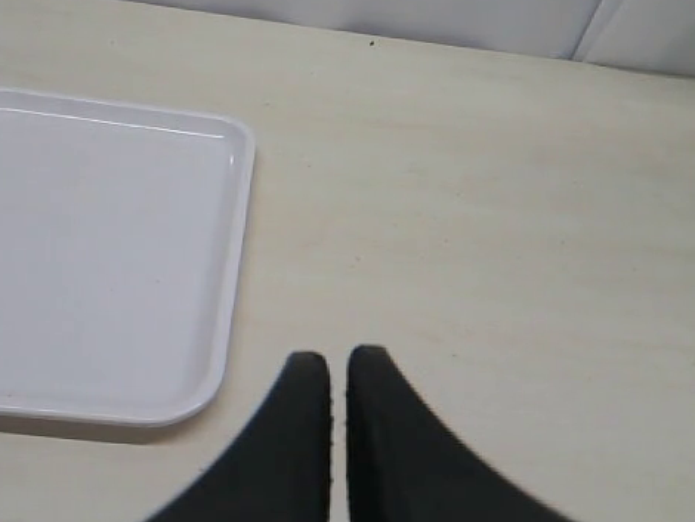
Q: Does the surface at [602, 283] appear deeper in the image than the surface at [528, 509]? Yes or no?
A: yes
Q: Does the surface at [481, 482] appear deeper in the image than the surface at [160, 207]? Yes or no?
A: no
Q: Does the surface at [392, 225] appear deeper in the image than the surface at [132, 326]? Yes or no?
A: yes
